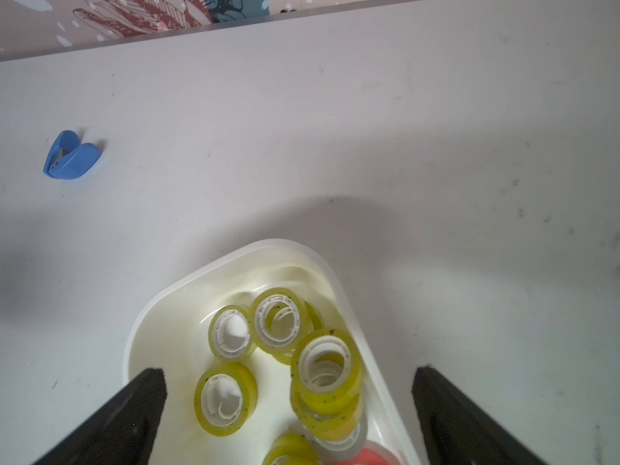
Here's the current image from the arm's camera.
According to the wrist camera, the tape at column 227, row 385 sits relative to the claw's center line at 12.3 cm down.
In the left-right direction, the roll at column 325, row 363 is displaced from the claw by 2.7 cm right.
Taken left-right from the claw, the tape at column 227, row 385 is located 5.2 cm left.
In this image, the depth of the roll at column 325, row 363 is roughly 18.4 cm.
Ignoring sideways offset, the tape at column 227, row 385 is ahead of the fingertips along the gripper's pointing direction by 8.3 cm.
